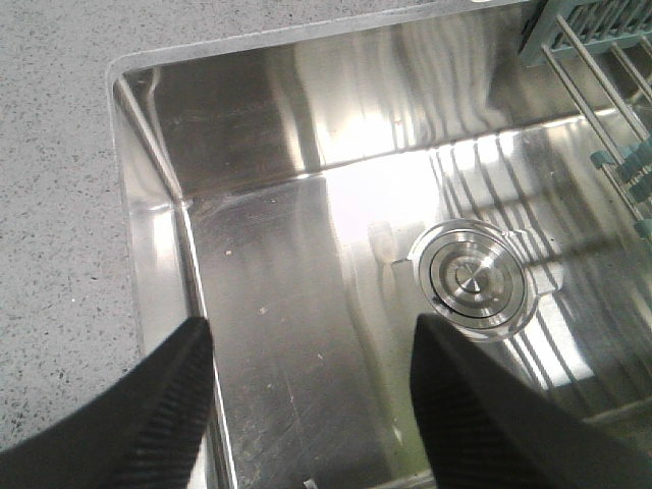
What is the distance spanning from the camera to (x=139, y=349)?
276 millimetres

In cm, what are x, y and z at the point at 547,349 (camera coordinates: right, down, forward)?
(22.9, 12.2, 49.7)

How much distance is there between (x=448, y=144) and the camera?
593mm

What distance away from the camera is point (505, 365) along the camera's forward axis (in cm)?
48.8

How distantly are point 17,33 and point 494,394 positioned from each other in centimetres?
43.3

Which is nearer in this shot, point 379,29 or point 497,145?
point 379,29

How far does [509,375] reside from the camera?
0.288ft

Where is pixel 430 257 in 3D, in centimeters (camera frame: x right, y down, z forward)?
(12.3, 3.4, 53.0)

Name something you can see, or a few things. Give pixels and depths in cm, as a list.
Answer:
- round steel drain (472, 278): 52.6 cm

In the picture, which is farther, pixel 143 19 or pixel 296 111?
pixel 296 111

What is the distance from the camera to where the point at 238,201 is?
53.5 cm

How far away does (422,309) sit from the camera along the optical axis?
1.649 ft

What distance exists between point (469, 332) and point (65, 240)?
37.4 cm

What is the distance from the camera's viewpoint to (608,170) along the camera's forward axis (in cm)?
42.6

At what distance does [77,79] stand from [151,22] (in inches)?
2.95

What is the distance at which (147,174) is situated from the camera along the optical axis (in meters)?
0.418

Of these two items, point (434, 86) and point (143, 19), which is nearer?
point (143, 19)

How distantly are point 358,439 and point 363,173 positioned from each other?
0.276 m
